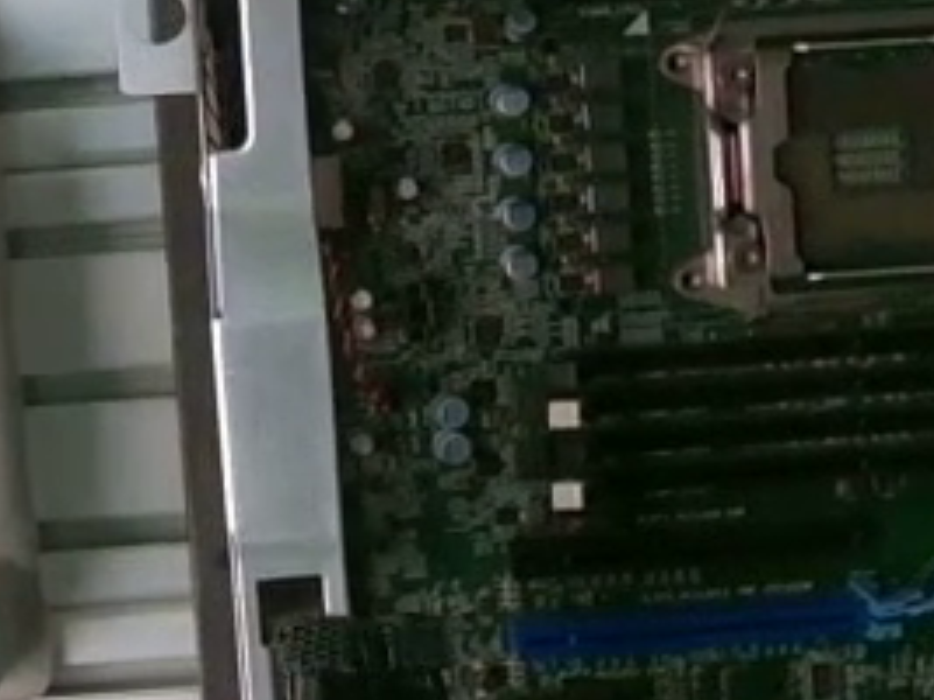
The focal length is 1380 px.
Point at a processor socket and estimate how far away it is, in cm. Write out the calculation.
Position in the image: (865, 134)
Edge pixels: (854, 15), (873, 302)
Size in the image = √((873 - 854)² + (302 - 15)²) = 288 px
True size ≈ 7.3 cm
Distance from the camera = focal length × true size / size in the image = 1380 × 7.3 / 288 = 35.0 cm
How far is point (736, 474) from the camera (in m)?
0.353
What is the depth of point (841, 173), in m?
0.351
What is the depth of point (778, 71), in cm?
34.9
